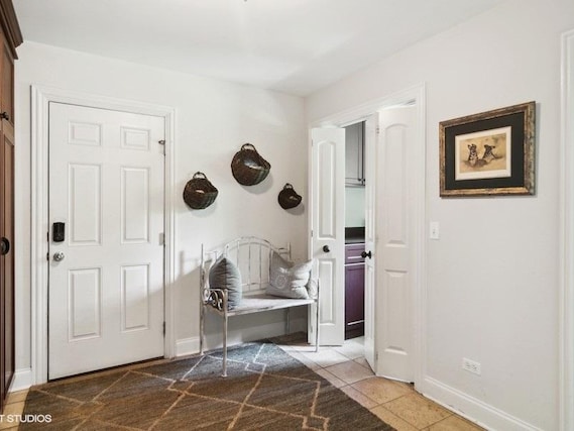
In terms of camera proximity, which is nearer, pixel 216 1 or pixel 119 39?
pixel 216 1

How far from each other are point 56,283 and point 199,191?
4.12 ft

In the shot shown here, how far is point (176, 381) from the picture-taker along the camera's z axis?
2.63m

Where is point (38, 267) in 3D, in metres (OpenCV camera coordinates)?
(-1.79, 0.38, 2.56)

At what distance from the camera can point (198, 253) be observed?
3171 millimetres

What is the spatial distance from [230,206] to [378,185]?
1.38 m

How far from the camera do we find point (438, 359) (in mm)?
2368

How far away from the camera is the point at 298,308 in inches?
147

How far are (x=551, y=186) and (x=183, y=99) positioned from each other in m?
2.73

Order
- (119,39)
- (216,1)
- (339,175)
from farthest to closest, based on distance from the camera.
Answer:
(339,175) → (119,39) → (216,1)

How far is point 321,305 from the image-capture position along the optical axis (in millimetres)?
3330

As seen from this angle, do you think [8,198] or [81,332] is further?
[81,332]

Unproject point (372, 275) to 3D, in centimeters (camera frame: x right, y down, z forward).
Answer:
(76, 53, 313)

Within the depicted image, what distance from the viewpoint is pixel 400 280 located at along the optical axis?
8.63 feet

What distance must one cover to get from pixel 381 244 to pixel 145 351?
213 cm

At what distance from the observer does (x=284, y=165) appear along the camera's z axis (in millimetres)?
3635

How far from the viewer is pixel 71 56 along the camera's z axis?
2.65 metres

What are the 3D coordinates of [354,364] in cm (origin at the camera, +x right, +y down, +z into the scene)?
(56, 123, 293)

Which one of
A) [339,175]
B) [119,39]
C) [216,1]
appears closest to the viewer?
[216,1]

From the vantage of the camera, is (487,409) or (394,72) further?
(394,72)

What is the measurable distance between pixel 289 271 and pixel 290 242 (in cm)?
49

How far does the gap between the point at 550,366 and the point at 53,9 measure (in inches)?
133

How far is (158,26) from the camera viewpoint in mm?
2296
